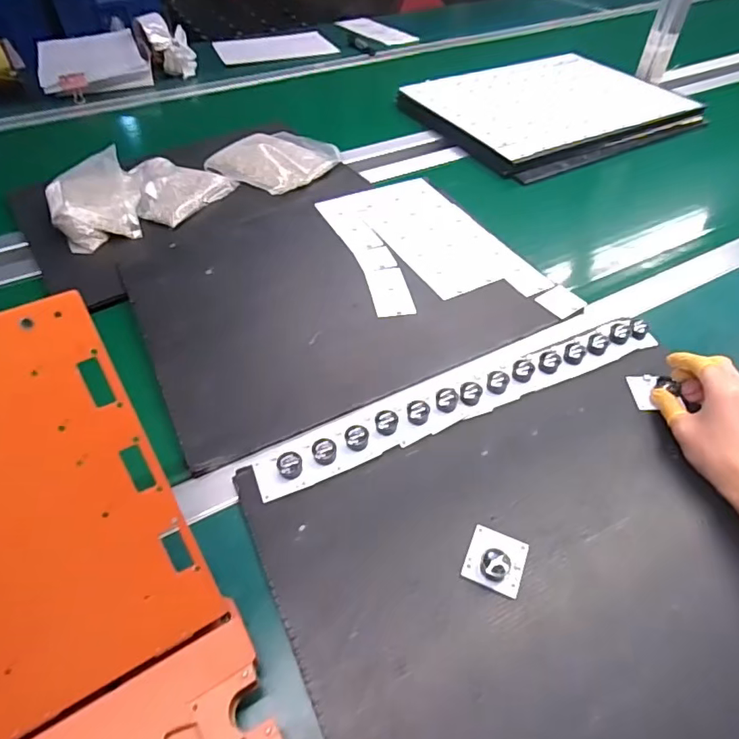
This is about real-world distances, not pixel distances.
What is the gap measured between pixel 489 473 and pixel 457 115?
0.727 m

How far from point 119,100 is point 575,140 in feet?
3.066

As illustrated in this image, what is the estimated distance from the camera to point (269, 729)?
315 mm

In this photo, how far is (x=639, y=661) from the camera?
36.8cm

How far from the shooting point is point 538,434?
1.638ft

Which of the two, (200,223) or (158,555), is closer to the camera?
(158,555)

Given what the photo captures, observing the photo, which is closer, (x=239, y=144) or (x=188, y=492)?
(x=188, y=492)

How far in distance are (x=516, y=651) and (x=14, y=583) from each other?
331 mm

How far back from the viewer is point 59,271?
0.661 m

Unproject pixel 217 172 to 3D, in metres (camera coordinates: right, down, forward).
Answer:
(-0.245, -0.317, 0.825)

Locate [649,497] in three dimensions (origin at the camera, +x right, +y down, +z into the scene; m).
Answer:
(0.250, 0.114, 0.456)

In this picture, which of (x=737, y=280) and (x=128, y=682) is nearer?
(x=128, y=682)

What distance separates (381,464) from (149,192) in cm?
57.3

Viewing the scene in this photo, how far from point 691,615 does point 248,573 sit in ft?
1.118

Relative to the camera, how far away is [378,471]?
472 mm

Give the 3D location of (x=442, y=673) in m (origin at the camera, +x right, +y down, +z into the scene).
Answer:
(0.052, 0.213, 0.360)

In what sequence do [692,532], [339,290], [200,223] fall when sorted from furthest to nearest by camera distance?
[200,223], [339,290], [692,532]

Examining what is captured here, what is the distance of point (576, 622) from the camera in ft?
1.260

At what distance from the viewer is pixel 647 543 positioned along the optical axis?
428 millimetres

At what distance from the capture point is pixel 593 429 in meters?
0.502

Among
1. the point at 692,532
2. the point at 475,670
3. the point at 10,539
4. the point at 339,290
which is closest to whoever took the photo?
the point at 10,539

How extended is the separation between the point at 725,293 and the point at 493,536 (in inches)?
18.67

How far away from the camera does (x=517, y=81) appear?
1050 millimetres
